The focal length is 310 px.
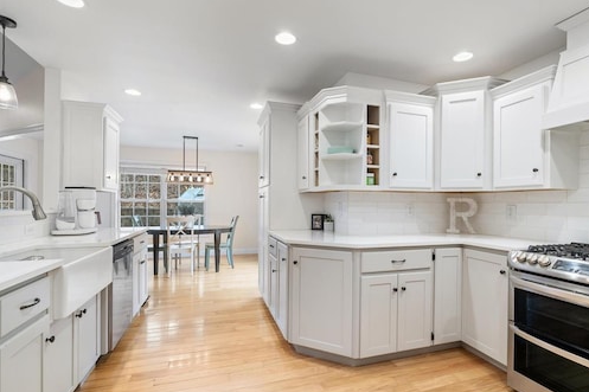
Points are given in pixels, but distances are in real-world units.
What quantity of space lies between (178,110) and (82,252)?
261cm

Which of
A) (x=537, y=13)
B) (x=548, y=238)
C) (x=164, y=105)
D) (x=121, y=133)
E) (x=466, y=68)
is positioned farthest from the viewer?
(x=121, y=133)

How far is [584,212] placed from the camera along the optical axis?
6.92 ft

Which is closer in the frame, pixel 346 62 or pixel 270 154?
pixel 346 62

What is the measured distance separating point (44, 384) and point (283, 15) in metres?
2.39

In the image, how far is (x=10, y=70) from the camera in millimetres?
2696

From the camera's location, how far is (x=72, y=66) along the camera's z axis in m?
3.10

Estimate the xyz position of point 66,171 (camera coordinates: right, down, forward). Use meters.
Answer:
(-2.11, -0.23, 3.15)

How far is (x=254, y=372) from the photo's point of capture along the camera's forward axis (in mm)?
2283

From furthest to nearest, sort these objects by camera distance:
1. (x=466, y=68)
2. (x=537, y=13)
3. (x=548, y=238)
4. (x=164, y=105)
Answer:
1. (x=164, y=105)
2. (x=466, y=68)
3. (x=548, y=238)
4. (x=537, y=13)

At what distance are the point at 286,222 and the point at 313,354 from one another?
140 cm

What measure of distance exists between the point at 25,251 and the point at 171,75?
1925mm

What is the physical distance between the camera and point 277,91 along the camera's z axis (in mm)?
3589

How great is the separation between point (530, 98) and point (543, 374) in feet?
6.23

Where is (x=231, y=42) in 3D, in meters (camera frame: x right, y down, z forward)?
(-0.47, -1.20, 2.52)

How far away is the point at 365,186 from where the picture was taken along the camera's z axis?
270cm

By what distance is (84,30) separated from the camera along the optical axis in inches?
95.8

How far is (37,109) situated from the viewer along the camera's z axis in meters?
3.02

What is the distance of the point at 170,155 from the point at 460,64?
6.28m

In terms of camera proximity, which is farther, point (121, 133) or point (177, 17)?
point (121, 133)

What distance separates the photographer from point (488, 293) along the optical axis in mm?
2200

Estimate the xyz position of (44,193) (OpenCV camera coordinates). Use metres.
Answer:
(-2.20, -0.02, 3.00)

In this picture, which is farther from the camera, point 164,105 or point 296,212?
point 164,105
